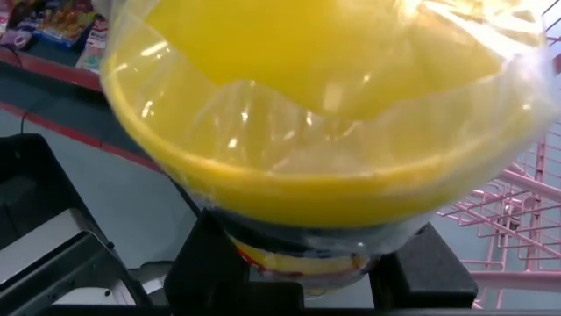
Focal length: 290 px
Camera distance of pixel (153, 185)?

About 1085mm.

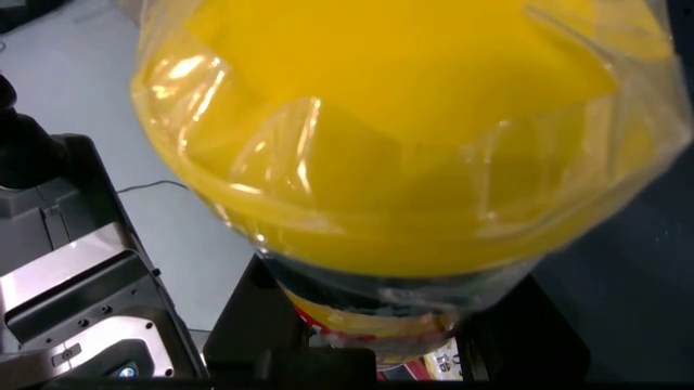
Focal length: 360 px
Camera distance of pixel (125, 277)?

About 406mm.

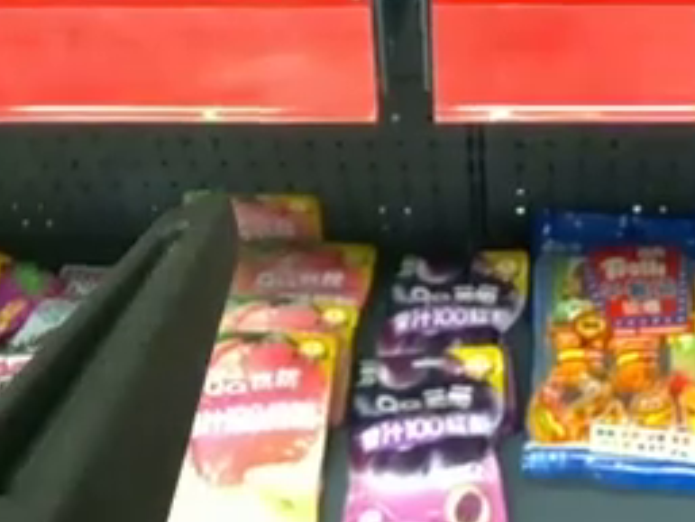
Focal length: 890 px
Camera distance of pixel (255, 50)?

About 287mm.

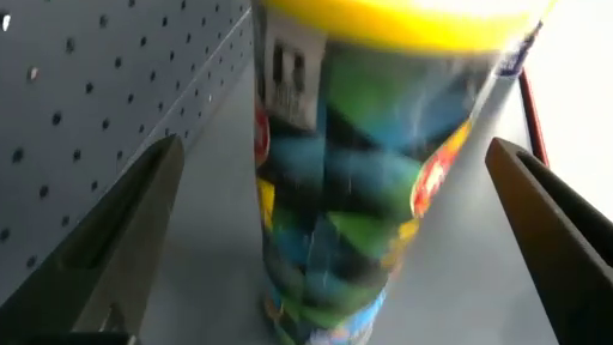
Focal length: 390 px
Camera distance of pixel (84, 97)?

About 212mm.

